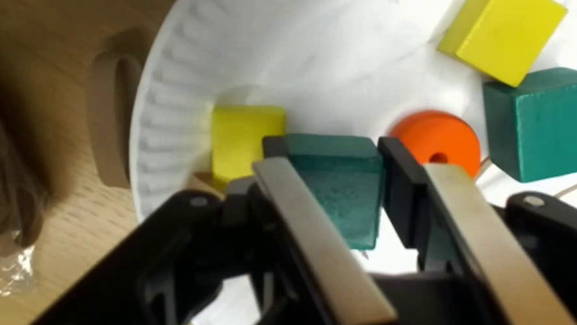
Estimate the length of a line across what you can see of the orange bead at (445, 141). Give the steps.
True span ≈ 3.4 cm
Edges: (393, 126), (480, 151)
Apparent span = sqrt((480 - 393)^2 + (151 - 126)^2) = 91 px
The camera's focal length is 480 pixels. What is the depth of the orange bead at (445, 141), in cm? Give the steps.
Distance from the camera = focal length * true span / apparent span = 480 * 3.4 / 91 = 17.9 cm
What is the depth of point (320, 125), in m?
0.19
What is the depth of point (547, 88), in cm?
16.6
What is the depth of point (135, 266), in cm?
9.1
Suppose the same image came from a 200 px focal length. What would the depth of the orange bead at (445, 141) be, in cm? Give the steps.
Distance from the camera = focal length * true span / apparent span = 200 * 3.4 / 91 = 7.5 cm
